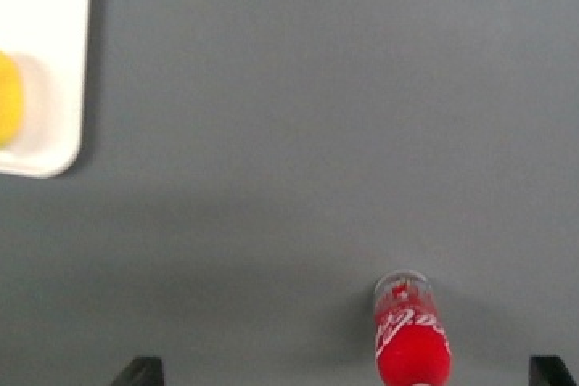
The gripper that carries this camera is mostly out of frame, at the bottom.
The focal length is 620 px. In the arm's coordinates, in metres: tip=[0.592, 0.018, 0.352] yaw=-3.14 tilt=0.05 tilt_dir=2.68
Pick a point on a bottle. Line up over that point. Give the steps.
Bottle: at (412, 351)
Where the gripper would land: (351, 157)
Error right in the picture ≈ 0.038 m
Error up in the picture ≈ -0.105 m
Picture right, in the arm's axes = (cos(yaw), sin(yaw)) = (cos(-3.14), sin(-3.14)) = (-1.000, -0.002)
Picture up, in the arm's axes = (-sin(yaw), cos(yaw)) = (0.002, -1.000)
Move = error right × picture right + error up × picture up = 0.038 × (-1.000, -0.002) + (-0.105) × (0.002, -1.000) = (-0.038, 0.105) m
Goal = tip + move = (0.592, 0.018) + (-0.038, 0.105) = (0.554, 0.123) m
Length of the move = √((-0.038)² + 0.105²) = 0.112 m
Lined up to begin with (within 0.02 m)? 0.112 ≥ 0.02, so no
